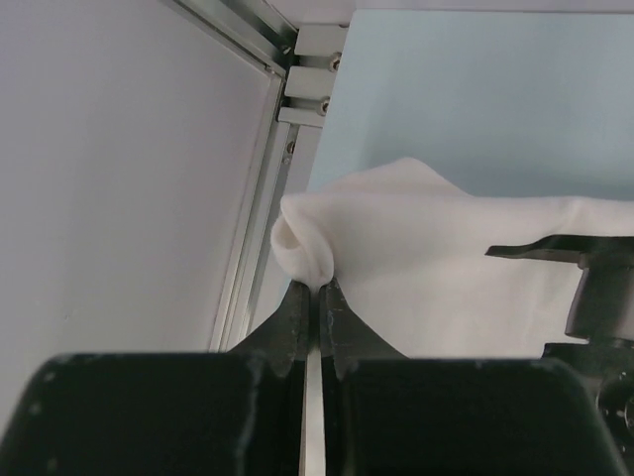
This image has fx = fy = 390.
Seen from the camera, the aluminium frame rail near 260,233 lies further off than the grey wall near 119,198 by about 5 cm.
The straight-line distance between the surface at 350,35 and the grey wall near 119,198 is 17 cm.
Comparing how far the surface at 130,58 and the surface at 525,203 are from the camera, the farther is the surface at 130,58.
